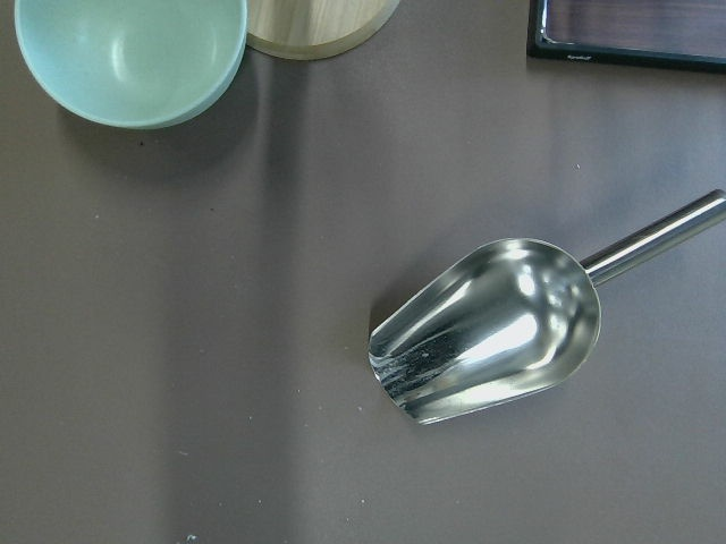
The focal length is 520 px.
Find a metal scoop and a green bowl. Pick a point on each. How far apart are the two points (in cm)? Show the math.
Metal scoop: pixel (489, 329), depth ≈ 33.4 cm
Green bowl: pixel (131, 52), depth ≈ 34.7 cm
Gap across the image ≈ 29.6 cm
Depth gap = 34.7 - 33.4 = 1.3 cm
Straight-line distance = √(gap across the image² + depth gap²) = √(29.6² + 1.3²) = 29.6 cm
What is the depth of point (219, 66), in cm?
33.9
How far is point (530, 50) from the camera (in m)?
0.36
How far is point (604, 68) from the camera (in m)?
0.36
